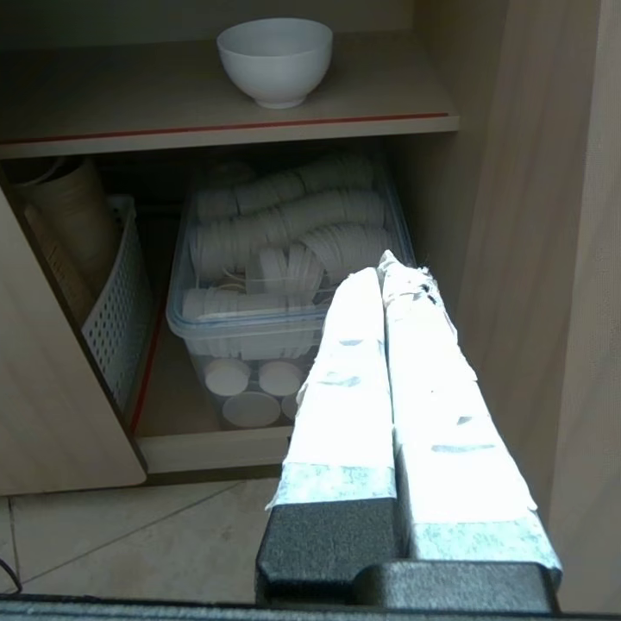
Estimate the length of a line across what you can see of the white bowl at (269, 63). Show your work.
Real size ≈ 10.1 cm
Opposite edges: (222, 63), (329, 63)
Size in the image = 329 - 222 = 107 px
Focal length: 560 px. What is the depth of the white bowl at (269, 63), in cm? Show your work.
Depth = focal length * real size / size in the image = 560 * 10.1 / 107 = 52.9 cm
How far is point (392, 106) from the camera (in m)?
0.561
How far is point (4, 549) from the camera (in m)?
0.753
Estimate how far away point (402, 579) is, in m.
0.063
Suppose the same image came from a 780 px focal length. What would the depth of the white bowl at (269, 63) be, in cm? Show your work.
Depth = focal length * real size / size in the image = 780 * 10.1 / 107 = 73.6 cm
